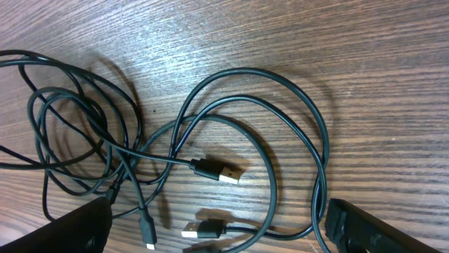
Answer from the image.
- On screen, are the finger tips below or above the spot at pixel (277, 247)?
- In the image, the finger tips are above the spot at pixel (277, 247).
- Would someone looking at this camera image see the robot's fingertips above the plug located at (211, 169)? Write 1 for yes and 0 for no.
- 0.
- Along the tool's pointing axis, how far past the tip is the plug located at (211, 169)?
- That'd be 5.3 cm.
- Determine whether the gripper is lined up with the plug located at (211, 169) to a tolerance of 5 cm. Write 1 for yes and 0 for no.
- 1
